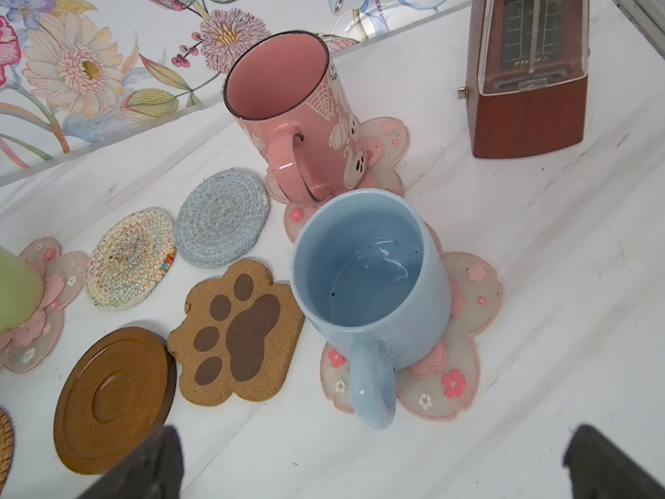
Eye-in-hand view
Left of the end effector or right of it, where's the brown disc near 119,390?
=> left
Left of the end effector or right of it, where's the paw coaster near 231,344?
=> left
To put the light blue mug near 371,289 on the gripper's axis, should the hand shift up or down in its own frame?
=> down
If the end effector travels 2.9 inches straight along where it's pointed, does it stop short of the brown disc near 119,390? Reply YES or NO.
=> YES
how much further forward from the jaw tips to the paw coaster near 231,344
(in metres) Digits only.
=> 0.191
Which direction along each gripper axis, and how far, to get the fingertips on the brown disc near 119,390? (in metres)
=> 0.211 to the left, then 0.181 down, then 0.179 forward
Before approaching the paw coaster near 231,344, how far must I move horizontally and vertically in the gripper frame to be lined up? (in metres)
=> 0.113 to the left, then 0.144 down
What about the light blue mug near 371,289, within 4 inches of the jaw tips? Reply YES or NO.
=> NO
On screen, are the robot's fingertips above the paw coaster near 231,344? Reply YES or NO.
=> NO
